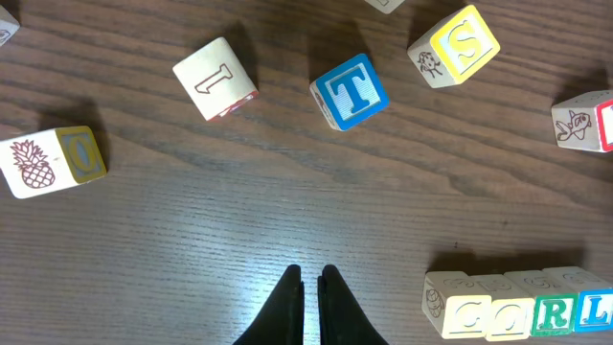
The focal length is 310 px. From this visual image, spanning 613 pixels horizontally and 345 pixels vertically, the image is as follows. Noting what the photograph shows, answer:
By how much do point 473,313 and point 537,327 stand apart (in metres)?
0.05

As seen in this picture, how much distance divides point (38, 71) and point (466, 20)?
9.19 inches

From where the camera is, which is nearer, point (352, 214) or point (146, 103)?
point (146, 103)

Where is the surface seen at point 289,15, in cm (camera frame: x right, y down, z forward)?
(-1.1, -9.0, 17.8)

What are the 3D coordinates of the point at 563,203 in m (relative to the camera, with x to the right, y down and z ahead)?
(0.181, 0.022, 0.219)

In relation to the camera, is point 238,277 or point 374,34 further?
point 238,277

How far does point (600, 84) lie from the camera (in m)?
0.20

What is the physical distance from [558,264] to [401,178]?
142 mm

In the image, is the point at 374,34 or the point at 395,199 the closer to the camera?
the point at 374,34

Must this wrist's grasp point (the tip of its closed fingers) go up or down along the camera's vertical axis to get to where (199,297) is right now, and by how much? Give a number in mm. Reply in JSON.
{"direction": "down", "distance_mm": 49}

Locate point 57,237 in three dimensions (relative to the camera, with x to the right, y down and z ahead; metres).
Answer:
(-0.154, 0.039, 0.189)

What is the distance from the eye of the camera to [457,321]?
193mm

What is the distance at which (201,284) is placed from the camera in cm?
20.4

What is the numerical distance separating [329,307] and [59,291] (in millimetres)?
212

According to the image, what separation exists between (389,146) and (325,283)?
0.14m

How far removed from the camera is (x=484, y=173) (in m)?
0.21

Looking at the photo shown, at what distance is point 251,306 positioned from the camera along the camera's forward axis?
210 millimetres

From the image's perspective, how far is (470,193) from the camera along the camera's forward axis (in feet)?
0.69

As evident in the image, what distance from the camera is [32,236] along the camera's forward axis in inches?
7.39

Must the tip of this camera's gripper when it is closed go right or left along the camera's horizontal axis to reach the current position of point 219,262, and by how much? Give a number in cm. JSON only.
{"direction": "left", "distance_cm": 5.7}

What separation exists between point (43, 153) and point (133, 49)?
2.82 inches

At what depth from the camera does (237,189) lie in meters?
0.19

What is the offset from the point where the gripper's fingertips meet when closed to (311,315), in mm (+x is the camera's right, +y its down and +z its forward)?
(3, 66, 121)

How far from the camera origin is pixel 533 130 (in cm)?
20.6

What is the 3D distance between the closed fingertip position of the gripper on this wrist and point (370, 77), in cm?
11.0
